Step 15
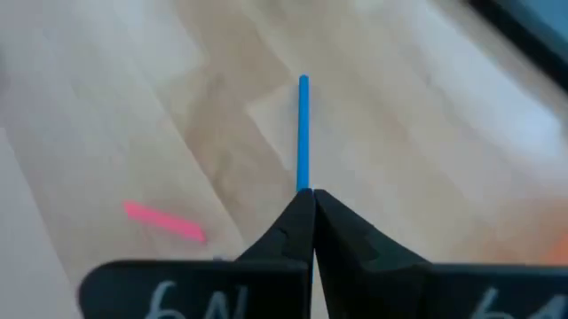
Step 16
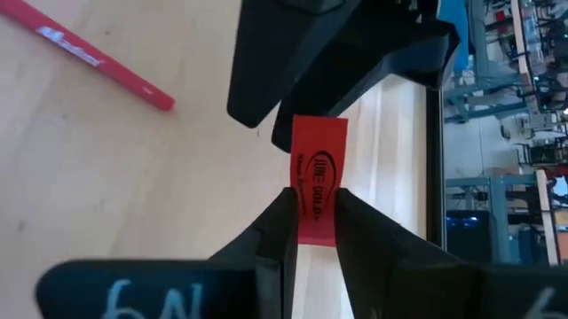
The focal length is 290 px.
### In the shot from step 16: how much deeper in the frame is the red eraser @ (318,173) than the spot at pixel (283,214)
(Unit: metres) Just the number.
0.025

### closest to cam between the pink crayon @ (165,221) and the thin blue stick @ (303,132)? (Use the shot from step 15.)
pink crayon

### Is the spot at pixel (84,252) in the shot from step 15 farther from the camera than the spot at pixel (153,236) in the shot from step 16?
Yes

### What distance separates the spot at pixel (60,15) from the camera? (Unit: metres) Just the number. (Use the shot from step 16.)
0.127

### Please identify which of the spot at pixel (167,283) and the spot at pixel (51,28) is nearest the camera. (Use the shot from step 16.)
spot at pixel (167,283)

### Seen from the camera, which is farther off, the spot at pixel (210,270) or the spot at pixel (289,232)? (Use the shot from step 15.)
spot at pixel (289,232)

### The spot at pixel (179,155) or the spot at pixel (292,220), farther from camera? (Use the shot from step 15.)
spot at pixel (179,155)

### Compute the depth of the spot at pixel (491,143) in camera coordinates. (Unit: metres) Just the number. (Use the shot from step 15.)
0.222

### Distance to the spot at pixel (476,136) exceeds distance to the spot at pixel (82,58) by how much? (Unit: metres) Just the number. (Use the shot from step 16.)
3.833

